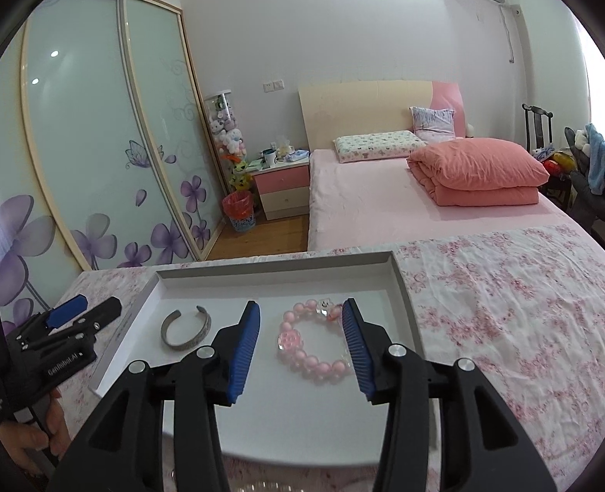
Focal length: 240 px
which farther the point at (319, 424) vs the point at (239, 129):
the point at (239, 129)
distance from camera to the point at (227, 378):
66 mm
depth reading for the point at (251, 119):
1877 mm
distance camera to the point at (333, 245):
866 mm
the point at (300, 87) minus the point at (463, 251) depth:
1430 mm
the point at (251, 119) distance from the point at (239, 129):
144 mm
